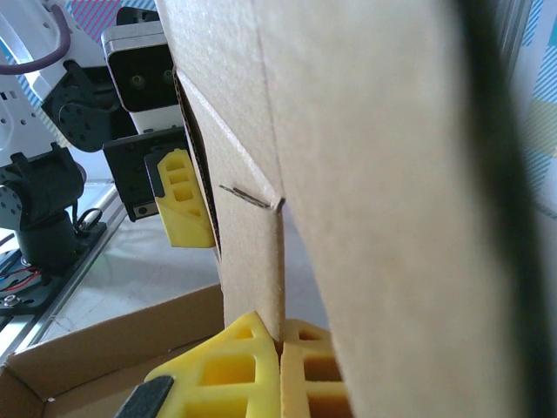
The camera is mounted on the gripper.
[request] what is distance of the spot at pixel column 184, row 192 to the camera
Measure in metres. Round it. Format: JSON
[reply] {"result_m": 0.19}
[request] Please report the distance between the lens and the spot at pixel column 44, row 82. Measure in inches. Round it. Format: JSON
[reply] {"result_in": 12}
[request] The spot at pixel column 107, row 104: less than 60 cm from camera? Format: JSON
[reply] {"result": true}
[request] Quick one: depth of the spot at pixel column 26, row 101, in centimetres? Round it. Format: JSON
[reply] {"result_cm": 37}
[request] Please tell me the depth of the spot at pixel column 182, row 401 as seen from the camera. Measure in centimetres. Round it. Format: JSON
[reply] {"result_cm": 6}
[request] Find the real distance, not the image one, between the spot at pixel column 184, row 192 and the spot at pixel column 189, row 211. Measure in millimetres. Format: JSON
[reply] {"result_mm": 14}
